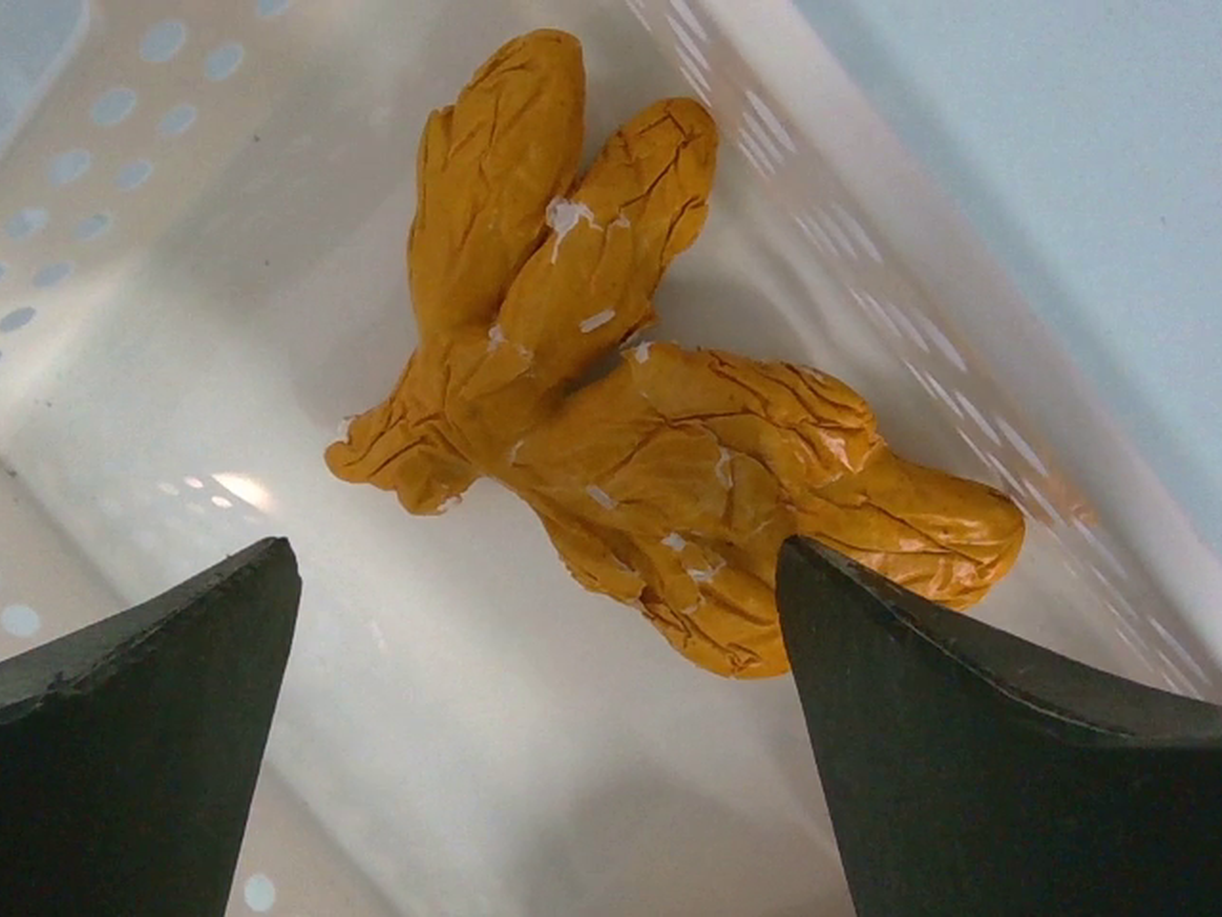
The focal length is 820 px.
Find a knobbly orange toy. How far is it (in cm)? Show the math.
Position in the image: (697, 457)
Edges: (410, 233), (1018, 550)
Apparent size = sqrt((1018 - 410)**2 + (550 - 233)**2) = 686 px
Actual size ~ 12.5 cm
Depth = focal length * actual size / apparent size = 820 * 12.5 / 686 = 14.9 cm
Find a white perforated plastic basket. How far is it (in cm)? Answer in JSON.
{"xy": [102, 272], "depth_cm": 18.5}
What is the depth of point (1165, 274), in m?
0.142
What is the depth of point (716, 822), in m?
0.189
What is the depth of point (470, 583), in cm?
18.9
